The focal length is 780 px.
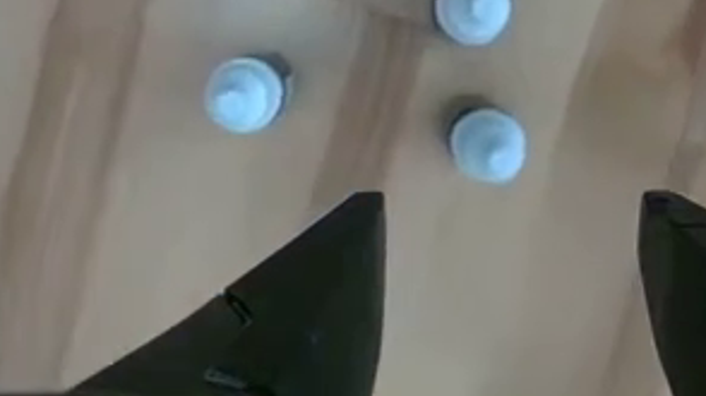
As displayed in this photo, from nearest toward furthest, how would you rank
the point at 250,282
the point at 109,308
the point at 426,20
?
the point at 250,282 → the point at 426,20 → the point at 109,308

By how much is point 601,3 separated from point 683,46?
0.092 feet

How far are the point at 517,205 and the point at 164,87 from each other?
10.5 centimetres

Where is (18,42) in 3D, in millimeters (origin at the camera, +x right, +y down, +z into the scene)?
(-90, -43, 219)

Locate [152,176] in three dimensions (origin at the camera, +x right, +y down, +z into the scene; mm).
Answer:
(-55, -7, 227)

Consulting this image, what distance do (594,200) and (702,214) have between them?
0.13 meters

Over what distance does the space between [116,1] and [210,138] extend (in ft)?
0.15

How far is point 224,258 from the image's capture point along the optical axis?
23.2 centimetres

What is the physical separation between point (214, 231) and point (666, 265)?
6.05 inches

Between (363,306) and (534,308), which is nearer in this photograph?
(363,306)

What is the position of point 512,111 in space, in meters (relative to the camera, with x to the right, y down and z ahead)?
(0.046, -0.025, 0.221)

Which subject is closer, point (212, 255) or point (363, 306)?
point (363, 306)

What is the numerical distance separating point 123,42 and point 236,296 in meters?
0.16

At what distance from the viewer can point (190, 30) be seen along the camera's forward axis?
21.8 centimetres

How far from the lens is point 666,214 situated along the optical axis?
100mm

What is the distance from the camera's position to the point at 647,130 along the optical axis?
221mm

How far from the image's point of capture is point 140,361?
67 mm

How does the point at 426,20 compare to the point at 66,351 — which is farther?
the point at 66,351

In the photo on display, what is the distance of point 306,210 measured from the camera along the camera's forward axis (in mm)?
228

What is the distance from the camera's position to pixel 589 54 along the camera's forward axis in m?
0.22

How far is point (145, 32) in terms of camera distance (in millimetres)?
218

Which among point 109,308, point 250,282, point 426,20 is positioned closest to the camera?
point 250,282

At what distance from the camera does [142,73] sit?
0.724ft
